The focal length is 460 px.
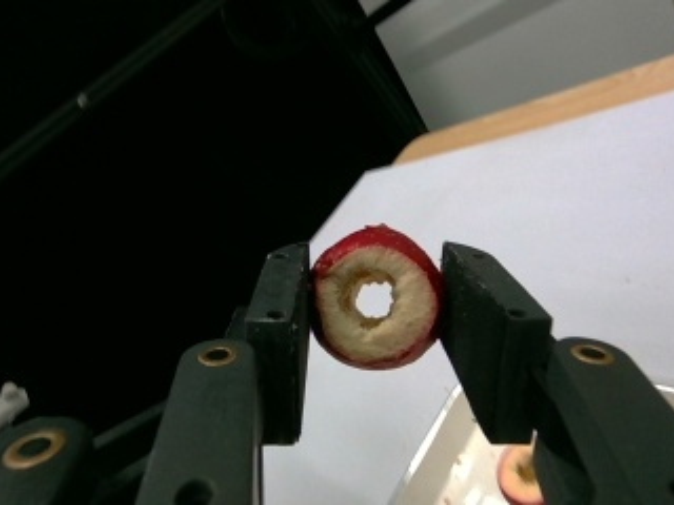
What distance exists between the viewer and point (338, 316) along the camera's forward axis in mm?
86

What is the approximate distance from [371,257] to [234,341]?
0.098 feet

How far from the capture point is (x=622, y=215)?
26.6 centimetres

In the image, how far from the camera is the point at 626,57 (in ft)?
4.417

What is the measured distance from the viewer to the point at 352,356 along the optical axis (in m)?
0.087

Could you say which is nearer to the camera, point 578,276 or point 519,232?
point 578,276

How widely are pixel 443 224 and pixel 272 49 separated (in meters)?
1.279

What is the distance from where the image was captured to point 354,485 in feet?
0.825

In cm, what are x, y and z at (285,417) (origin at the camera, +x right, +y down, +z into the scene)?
(-0.8, 2.6, 7.1)

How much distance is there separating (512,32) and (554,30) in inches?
5.21

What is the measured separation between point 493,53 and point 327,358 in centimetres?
153.4

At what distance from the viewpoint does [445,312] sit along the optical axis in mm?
91

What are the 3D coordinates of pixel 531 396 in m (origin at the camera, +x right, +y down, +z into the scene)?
(0.030, 0.022, 0.070)

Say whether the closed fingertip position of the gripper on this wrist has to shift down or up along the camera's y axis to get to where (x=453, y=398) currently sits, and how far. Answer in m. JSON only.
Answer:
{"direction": "down", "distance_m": 0.066}

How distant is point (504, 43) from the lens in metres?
1.525

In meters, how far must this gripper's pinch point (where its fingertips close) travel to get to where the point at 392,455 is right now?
0.174

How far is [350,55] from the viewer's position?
4.731 feet

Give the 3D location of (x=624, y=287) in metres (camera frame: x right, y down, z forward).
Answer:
(0.145, 0.018, 0.230)

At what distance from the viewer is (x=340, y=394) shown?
1.044 feet

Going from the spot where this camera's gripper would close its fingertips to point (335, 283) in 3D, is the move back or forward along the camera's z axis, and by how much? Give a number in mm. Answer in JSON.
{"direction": "back", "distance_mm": 26}

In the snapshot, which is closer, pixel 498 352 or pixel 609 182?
pixel 498 352

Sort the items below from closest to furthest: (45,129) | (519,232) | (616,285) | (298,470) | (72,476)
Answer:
(72,476)
(616,285)
(298,470)
(519,232)
(45,129)

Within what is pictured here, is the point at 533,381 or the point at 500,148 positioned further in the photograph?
the point at 500,148

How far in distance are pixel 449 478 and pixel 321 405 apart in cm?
12.8

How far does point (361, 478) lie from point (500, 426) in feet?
0.668

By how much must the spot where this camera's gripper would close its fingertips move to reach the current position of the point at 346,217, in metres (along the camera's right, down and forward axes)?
(0.003, -0.049, 0.449)

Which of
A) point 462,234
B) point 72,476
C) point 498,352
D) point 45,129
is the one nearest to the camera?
point 72,476
